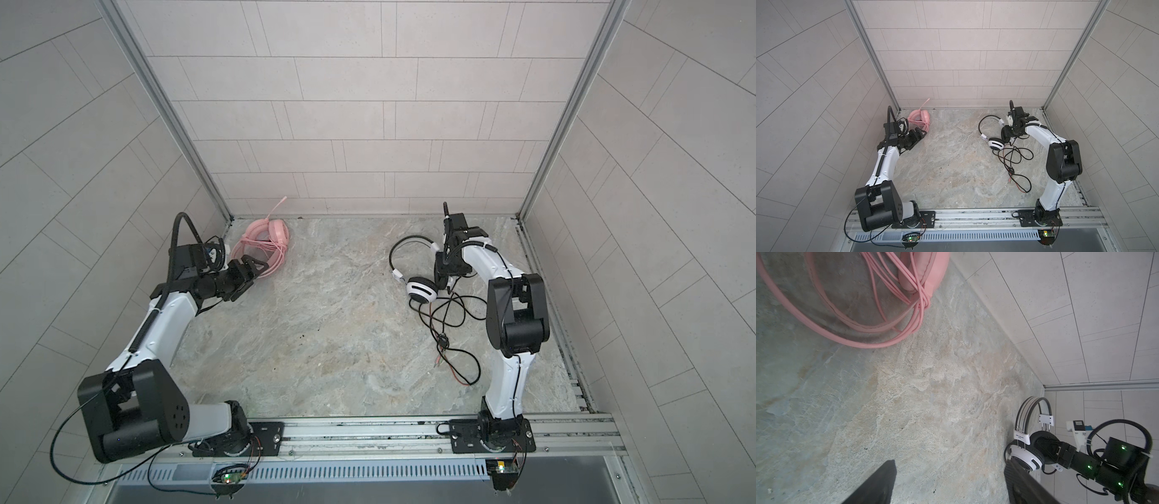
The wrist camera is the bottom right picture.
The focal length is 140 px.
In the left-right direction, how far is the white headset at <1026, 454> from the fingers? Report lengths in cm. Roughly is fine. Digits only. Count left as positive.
-24
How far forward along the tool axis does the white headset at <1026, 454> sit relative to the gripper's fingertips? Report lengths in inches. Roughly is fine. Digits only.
9
